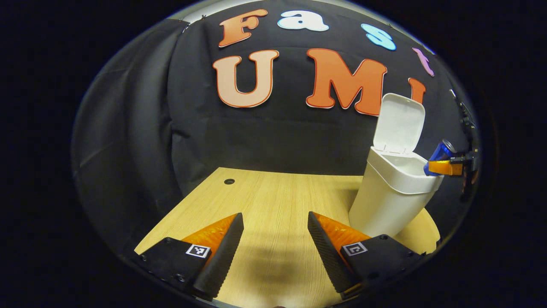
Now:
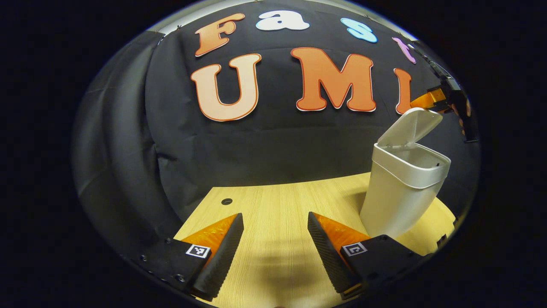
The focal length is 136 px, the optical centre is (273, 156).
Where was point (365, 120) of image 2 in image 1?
[370, 123]
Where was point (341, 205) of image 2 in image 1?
[333, 200]
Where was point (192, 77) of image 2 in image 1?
[214, 65]
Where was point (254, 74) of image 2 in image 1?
[271, 69]
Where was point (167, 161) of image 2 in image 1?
[180, 138]
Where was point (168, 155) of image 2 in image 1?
[182, 132]
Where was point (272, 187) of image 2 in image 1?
[272, 174]
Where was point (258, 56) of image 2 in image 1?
[276, 53]
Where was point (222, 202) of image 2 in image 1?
[225, 181]
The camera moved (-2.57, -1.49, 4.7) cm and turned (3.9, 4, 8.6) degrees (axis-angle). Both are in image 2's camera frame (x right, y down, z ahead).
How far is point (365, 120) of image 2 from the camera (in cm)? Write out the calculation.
Same point in image 1: (370, 123)
Lens distortion: too large to triangulate
Depth ≈ 47.5 cm
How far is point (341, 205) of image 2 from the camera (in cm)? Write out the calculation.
Same point in image 1: (333, 200)
Lens distortion: too large to triangulate
Depth ≈ 45.8 cm
